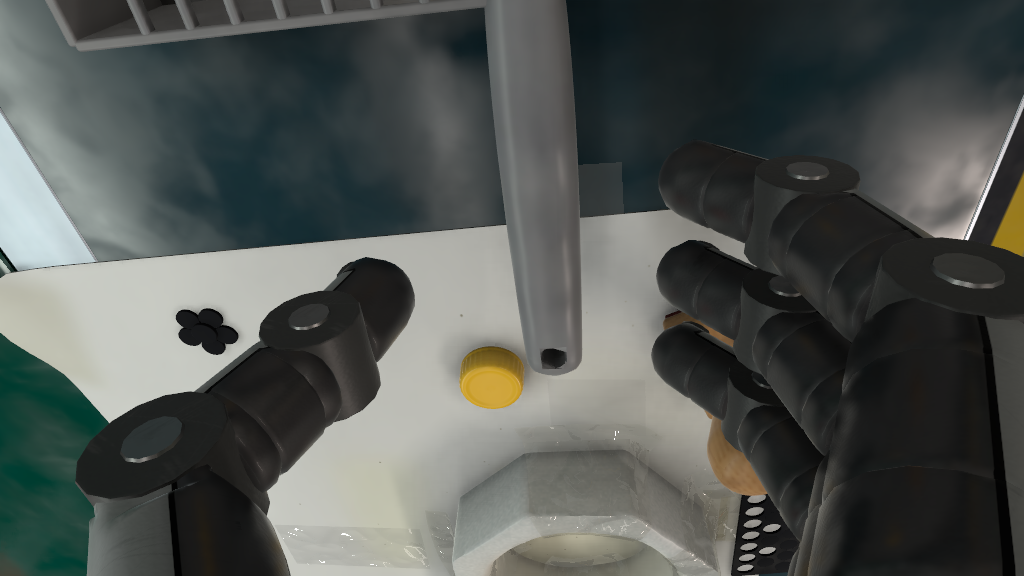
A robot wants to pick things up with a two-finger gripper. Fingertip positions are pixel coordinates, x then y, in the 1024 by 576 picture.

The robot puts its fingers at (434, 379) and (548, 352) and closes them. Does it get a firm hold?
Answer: Yes

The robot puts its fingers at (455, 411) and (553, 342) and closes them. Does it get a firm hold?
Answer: Yes

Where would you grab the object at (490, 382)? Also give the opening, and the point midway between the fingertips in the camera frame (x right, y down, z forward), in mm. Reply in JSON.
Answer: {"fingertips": [[439, 367], [545, 375]], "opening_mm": 52, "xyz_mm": [-10, 41, 286]}

